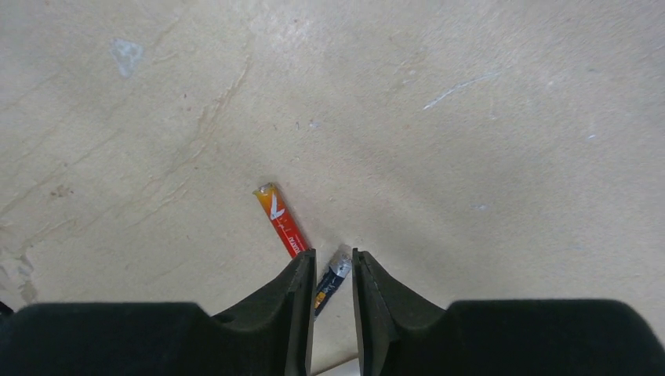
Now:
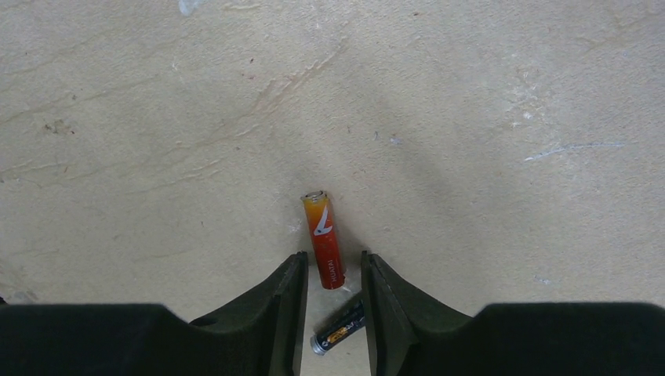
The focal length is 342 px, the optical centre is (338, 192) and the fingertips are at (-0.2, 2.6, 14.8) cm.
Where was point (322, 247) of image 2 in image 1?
[281, 227]
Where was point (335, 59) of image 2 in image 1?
[246, 75]
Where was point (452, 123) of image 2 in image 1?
[354, 97]
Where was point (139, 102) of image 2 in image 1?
[113, 153]
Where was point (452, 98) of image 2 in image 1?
[347, 77]
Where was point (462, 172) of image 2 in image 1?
[376, 134]
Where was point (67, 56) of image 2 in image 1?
[51, 134]
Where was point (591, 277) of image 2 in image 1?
[519, 192]
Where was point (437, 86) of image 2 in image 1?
[331, 71]
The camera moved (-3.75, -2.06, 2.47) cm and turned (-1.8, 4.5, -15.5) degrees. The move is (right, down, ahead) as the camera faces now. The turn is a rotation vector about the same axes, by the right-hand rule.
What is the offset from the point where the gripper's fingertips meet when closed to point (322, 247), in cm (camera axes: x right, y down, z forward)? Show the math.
Match in image 1: (281, 227)
Lens distortion: small
Corrected for the turn = (281, 227) rotated by (1.8, -4.5, 15.5) degrees = (247, 196)
Shift in x = 247 - 322 = -75 px
Pixels from centre = 247 - 338 = -91 px
Depth = (focal length * move right - pixels from centre * move ahead) / shift = (342 * (-3.75) - (-91) * 2.47) / (-75) = (-1282.5 - (-224.77)) / (-75) = -1057.73 / (-75) = 14.1 cm
Right of the camera = (x - centre x) * depth / focal length = (322 - 338) * 14.1 / 342 = -0.7 cm
Down from the camera = (y - centre y) * depth / focal length = (247 - 192) * 14.1 / 342 = 2.3 cm
Offset = (right, down, depth) - fingertips = (-0.7, 2.3, 14.1) - (-0.2, 2.6, 14.8) = (-0.5, -0.3, -0.7) cm
Is that point where the fingertips would close? yes
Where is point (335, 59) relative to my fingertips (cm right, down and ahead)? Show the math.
Match in image 1: (246, 75)
Lens distortion: small
Corrected for the turn = (246, 75) rotated by (1.8, -4.5, 15.5) degrees = (253, 36)
Shift in x = 253 - 335 = -82 px
Pixels from centre = 253 - 338 = -85 px
Depth = (focal length * move right - pixels from centre * move ahead) / shift = (342 * (-3.75) - (-85) * 2.47) / (-82) = (-1282.5 - (-209.95)) / (-82) = -1072.55 / (-82) = 13.1 cm
Right of the camera = (x - centre x) * depth / focal length = (335 - 338) * 13.1 / 342 = -0.1 cm
Down from the camera = (y - centre y) * depth / focal length = (59 - 192) * 13.1 / 342 = -5.1 cm
Offset = (right, down, depth) - fingertips = (-0.1, -5.1, 13.1) - (-0.2, 2.6, 14.8) = (0.1, -7.7, -1.7) cm
Is that point where the fingertips would close? no
